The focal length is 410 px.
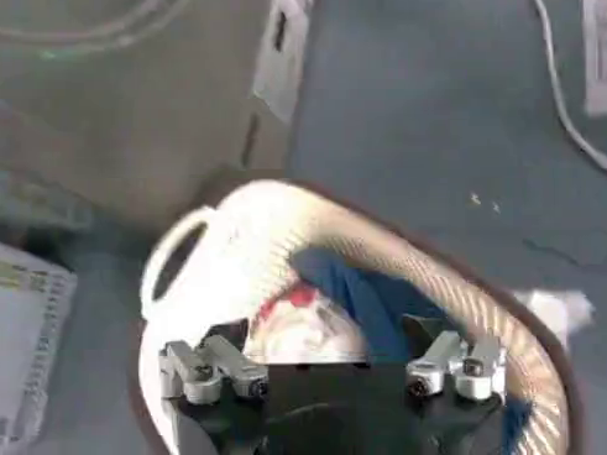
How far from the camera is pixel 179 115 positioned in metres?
0.464

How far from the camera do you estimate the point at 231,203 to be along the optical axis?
1.386 feet

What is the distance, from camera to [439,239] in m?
0.420

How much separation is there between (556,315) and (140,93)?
0.446 m

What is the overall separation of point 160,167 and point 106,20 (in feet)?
0.484

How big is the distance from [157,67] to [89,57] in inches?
2.84

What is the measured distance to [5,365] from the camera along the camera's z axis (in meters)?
0.734

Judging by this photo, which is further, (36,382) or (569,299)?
(36,382)

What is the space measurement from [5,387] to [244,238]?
0.616 metres

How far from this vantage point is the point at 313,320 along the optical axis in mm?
409

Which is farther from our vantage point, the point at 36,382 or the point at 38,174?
the point at 36,382

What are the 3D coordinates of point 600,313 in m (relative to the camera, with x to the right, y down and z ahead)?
(0.243, 0.070, 0.326)

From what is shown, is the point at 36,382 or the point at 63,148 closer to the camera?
the point at 63,148

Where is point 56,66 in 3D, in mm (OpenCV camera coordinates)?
(-215, -140, 358)

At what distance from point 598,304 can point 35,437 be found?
931mm

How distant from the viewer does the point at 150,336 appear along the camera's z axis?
422 millimetres

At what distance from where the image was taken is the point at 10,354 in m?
0.743

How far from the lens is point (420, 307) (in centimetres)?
35.9

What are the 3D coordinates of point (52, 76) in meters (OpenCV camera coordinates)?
(-0.217, -0.131, 0.356)

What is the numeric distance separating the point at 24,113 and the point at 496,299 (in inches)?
15.45

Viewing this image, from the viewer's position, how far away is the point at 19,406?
750 mm
